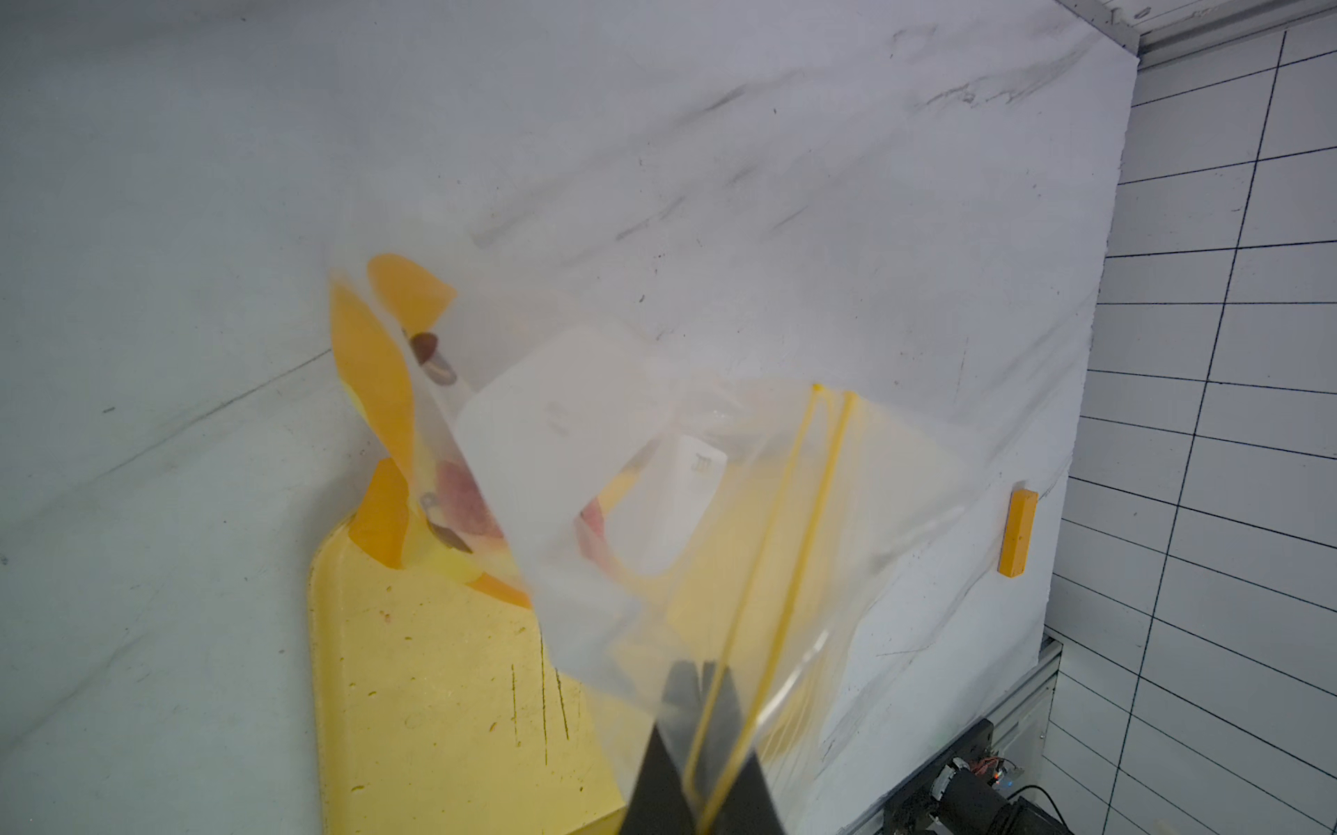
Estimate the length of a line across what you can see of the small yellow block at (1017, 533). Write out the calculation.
True size ≈ 9.4 cm
Endpoints: (1009, 577), (1025, 490)
Size in the image = √((1025 − 1009)² + (577 − 490)²) = 88 px
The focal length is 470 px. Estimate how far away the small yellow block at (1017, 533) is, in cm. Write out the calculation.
Depth = focal length × true size / size in the image = 470 × 9.4 / 88 = 50.2 cm
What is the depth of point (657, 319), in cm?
25.5
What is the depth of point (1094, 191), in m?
0.495
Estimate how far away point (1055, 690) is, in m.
0.683
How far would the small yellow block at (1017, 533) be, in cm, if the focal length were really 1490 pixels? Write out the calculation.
Depth = focal length × true size / size in the image = 1490 × 9.4 / 88 = 159.2 cm
